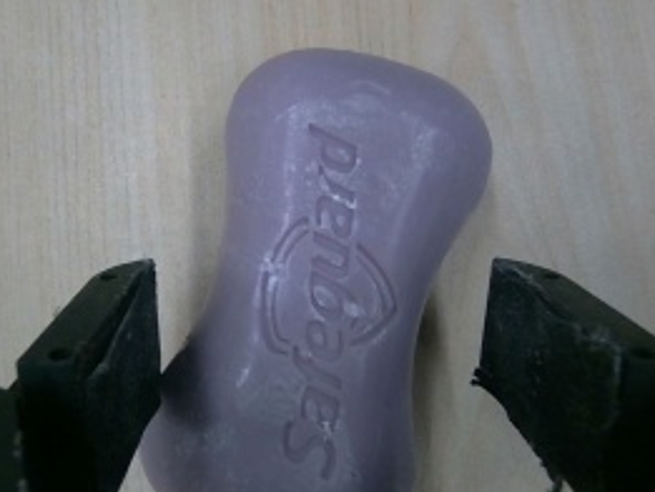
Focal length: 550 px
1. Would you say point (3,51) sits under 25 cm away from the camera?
yes
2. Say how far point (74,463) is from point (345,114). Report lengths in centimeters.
approximately 6.8 cm
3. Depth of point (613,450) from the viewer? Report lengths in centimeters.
approximately 7.1 cm
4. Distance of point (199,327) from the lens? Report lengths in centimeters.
approximately 8.3 cm
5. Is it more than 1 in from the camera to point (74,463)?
yes
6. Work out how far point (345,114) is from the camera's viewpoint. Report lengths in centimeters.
approximately 9.6 cm
